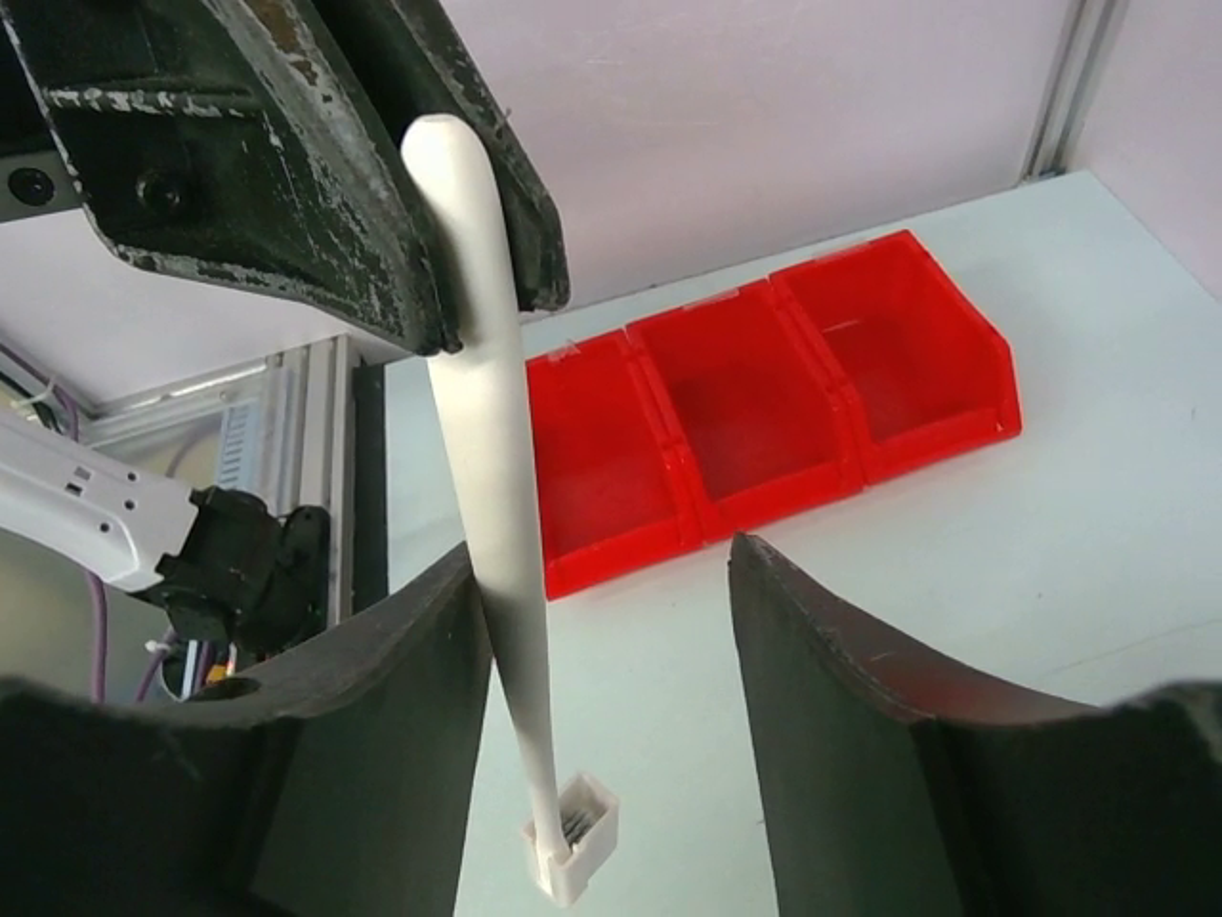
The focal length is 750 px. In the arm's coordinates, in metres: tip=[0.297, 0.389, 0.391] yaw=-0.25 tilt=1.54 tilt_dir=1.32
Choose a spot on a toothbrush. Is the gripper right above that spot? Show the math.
Toothbrush: pixel (482, 396)
Where the gripper would land: (613, 547)
Offset right in the picture ≈ -0.007 m
Offset up in the picture ≈ -0.011 m (measured in the arm's xy plane; from this camera angle, the point appears above the landing spot)
Picture right, in the arm's axes = (cos(yaw), sin(yaw)) = (cos(-0.25), sin(-0.25)) = (0.969, -0.247)
Picture up, in the arm's axes = (-sin(yaw), cos(yaw)) = (0.247, 0.969)
Move = offset right × picture right + offset up × picture up = -0.007 × (0.969, -0.247) + (-0.011) × (0.247, 0.969) = (-0.009, -0.009) m
Target = tip + move = (0.297, 0.389) + (-0.009, -0.009) = (0.288, 0.380) m
Length of the move = √((-0.009)² + (-0.009)²) = 0.013 m
Lined up (within 0.02 m)? 0.013 < 0.02, so yes
